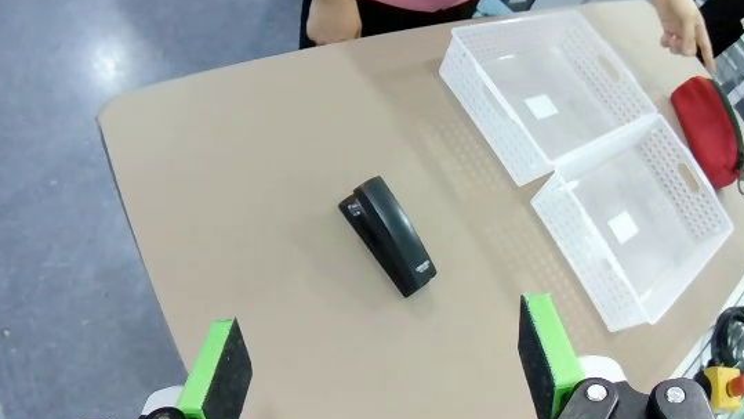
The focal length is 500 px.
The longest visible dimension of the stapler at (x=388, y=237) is 11 cm.
